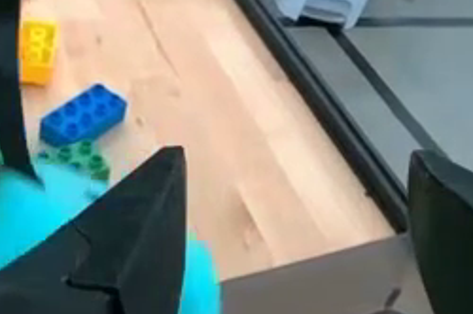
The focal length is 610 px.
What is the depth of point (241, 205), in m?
0.461
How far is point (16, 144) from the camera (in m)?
0.190
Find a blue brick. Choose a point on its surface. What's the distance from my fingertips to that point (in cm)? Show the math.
Where the fingertips would meet: at (303, 174), depth ≈ 10.9 cm
Blue brick: at (87, 114), depth ≈ 46.6 cm
Forward = object depth - fingertip depth = 46.6 - 10.9 = 35.7 cm
Right of the fingertips ≈ -13.0 cm
Down from the fingertips ≈ 1.5 cm
Straight-line distance = √(forward² + right² + down²) = √(35.7² + (-13.0)² + 1.5²) = 38.0 cm
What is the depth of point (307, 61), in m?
0.609
